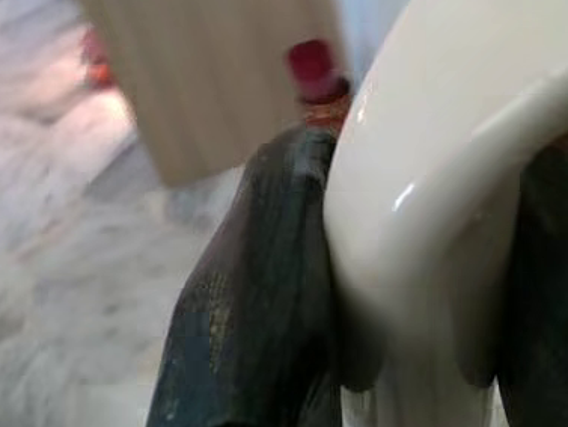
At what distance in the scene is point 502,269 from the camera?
6.3cm

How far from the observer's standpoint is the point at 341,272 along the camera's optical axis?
0.064 meters

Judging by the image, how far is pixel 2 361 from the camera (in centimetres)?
112.8

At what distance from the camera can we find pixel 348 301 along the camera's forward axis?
65mm

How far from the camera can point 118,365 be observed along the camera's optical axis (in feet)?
3.457

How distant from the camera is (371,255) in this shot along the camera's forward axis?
0.197 ft

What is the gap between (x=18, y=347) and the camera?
114.1 cm

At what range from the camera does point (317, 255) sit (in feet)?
0.209

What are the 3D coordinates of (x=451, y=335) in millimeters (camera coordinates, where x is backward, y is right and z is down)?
(-66, 18, 13)

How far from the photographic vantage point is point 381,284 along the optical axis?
0.061 m
